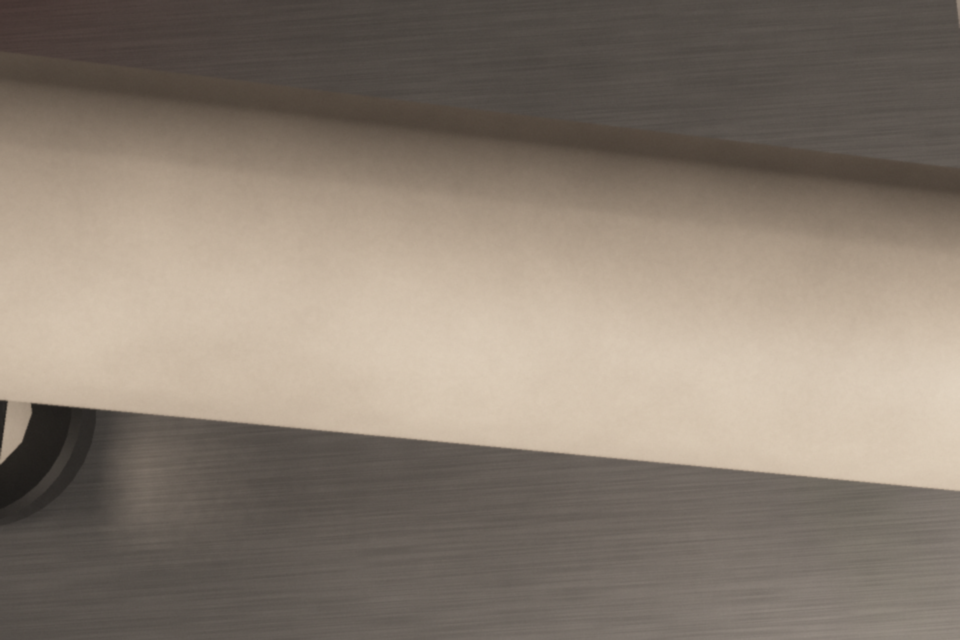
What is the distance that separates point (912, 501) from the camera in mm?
794

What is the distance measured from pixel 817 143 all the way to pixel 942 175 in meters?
0.517

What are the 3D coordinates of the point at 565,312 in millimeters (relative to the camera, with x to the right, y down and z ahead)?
(15, -1, 289)

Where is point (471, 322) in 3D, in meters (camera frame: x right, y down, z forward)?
(-0.002, 0.000, 0.288)

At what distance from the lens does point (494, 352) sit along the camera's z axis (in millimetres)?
290

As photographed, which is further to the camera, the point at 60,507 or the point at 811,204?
the point at 60,507

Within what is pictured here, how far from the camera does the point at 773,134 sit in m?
0.825

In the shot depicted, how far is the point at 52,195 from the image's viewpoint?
0.911ft

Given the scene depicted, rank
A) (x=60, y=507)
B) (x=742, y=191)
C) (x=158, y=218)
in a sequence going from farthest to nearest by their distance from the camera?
(x=60, y=507) > (x=742, y=191) > (x=158, y=218)

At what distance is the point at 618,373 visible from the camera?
29.3 cm

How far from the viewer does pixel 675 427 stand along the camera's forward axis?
0.994ft

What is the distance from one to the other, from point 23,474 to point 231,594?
0.384 feet

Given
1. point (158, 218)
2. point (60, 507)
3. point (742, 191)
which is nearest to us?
point (158, 218)

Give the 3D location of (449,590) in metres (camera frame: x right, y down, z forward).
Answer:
(-0.015, 0.134, 0.791)

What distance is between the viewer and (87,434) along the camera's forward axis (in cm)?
79.1

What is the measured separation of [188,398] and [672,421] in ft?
0.298

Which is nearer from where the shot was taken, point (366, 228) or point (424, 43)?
point (366, 228)

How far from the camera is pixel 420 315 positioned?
28.7cm

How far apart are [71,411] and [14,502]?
2.00 inches

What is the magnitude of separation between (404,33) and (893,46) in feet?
0.837

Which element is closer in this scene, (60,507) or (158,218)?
(158,218)

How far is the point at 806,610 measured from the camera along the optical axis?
786 mm

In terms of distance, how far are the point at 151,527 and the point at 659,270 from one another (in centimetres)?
55.5
